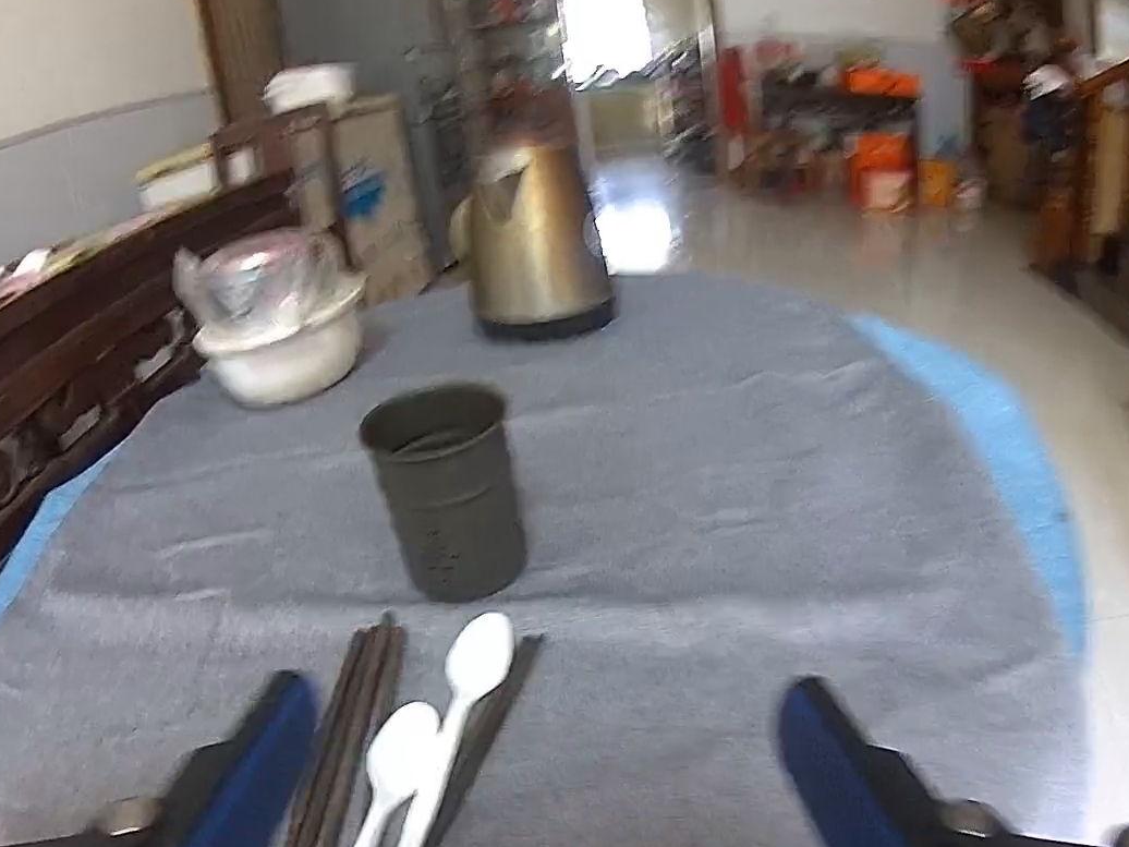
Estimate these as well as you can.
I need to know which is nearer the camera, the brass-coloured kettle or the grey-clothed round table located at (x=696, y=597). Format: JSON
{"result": "grey-clothed round table"}
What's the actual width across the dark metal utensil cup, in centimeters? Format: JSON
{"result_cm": 7.1}
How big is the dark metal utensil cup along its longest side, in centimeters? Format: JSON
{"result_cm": 12.2}
